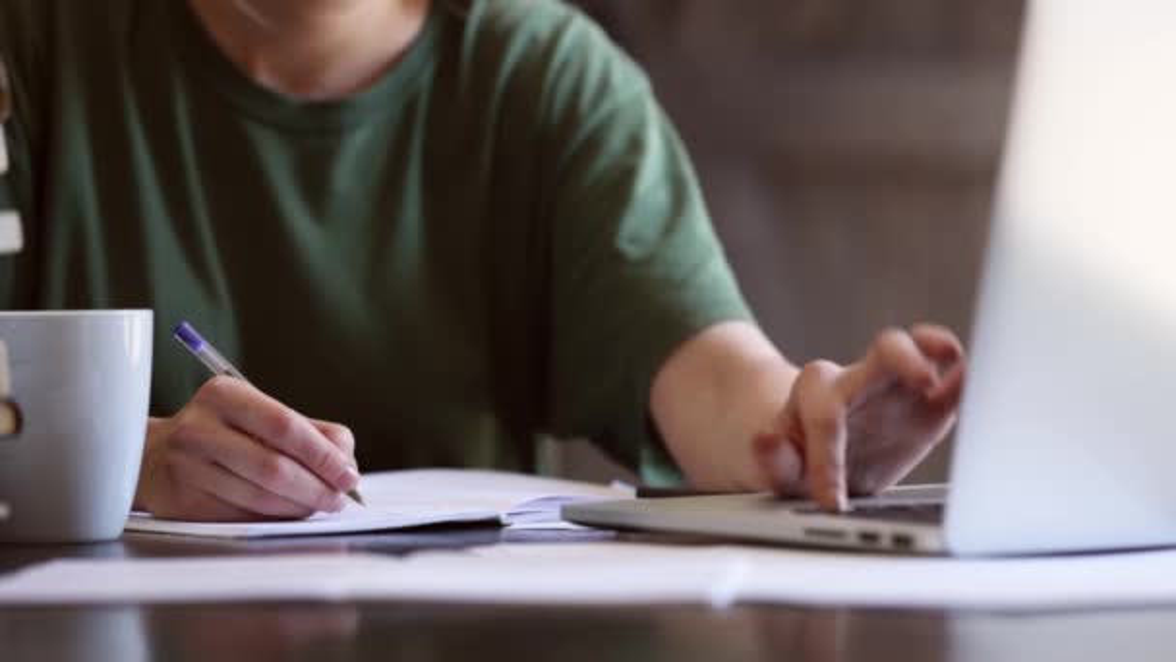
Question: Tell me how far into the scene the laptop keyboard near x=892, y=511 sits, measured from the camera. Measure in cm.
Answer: 126.1

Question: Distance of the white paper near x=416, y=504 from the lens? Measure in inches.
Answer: 56.5

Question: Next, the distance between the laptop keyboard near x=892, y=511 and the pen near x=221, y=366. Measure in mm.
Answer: 398

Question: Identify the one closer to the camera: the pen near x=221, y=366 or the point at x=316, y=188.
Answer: pen near x=221, y=366

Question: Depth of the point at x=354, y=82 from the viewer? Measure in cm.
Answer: 199.1

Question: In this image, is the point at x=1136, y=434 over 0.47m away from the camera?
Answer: Yes

